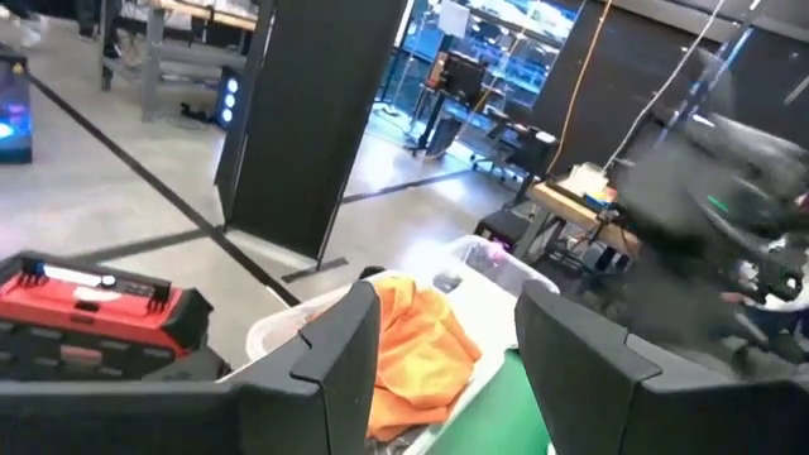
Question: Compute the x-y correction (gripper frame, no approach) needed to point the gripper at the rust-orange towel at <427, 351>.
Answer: Right: 0.8 cm; down: 20.3 cm.

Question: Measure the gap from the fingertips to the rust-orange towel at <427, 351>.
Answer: 32.5 cm.

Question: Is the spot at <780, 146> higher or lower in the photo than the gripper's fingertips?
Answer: Higher.

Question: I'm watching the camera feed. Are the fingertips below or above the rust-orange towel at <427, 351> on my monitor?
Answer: Above.

